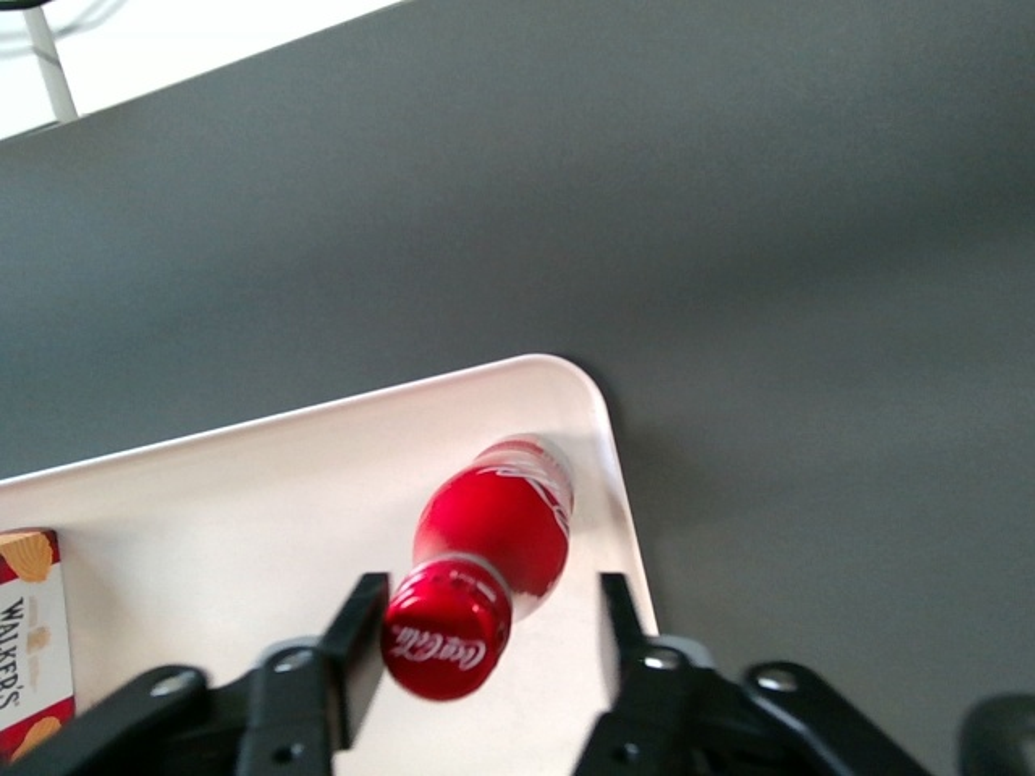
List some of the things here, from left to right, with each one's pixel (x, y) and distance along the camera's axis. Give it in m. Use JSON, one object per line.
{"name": "Walkers cookie box", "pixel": [36, 679], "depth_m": 0.308}
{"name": "white plastic tray", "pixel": [209, 550], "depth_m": 0.323}
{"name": "red Coca-Cola bottle", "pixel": [490, 545], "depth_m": 0.163}

